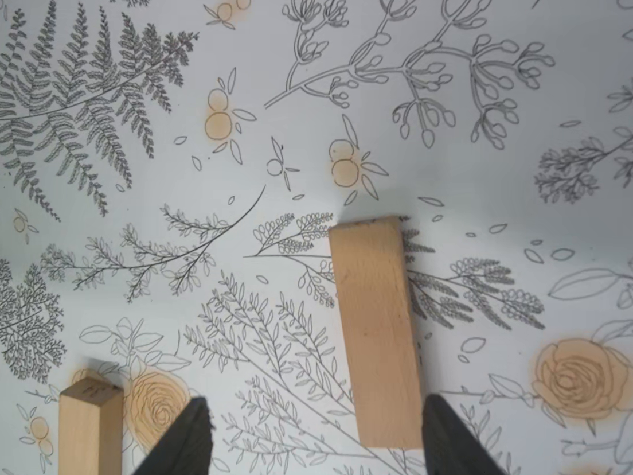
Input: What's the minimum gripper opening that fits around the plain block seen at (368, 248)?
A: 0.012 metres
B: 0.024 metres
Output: B
